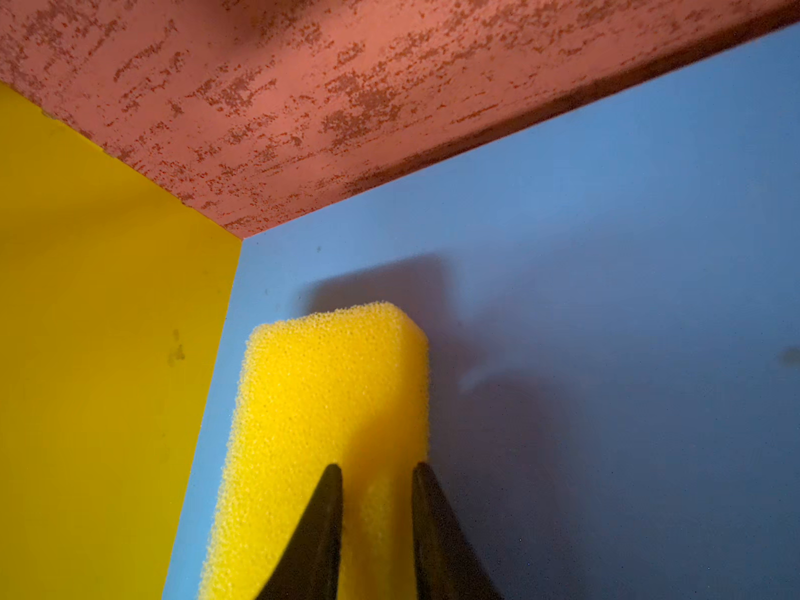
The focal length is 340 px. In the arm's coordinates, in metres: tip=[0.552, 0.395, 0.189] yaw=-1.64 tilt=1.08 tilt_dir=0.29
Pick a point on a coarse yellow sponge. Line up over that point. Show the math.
Coarse yellow sponge: at (329, 384)
Spot straight below the gripper: (367, 483)
Gap right in the picture ≈ -0.009 m
Gap up in the picture ≈ 0.025 m
Picture right, in the arm's axes = (cos(yaw), sin(yaw)) = (cos(-1.64), sin(-1.64)) = (-0.069, -0.998)
Picture up, in the arm's axes = (-sin(yaw), cos(yaw)) = (0.998, -0.069)
Move = gap right * picture right + gap up * picture up = -0.009 * (-0.069, -0.998) + 0.025 * (0.998, -0.069) = (0.026, 0.007) m
Target = tip + move = (0.552, 0.395) + (0.026, 0.007) = (0.578, 0.402) m
Distance to move = sqrt(0.026^2 + 0.007^2) = 0.027 m
Lined up before the move (within 0.02 m)? 0.027 >= 0.02, so no
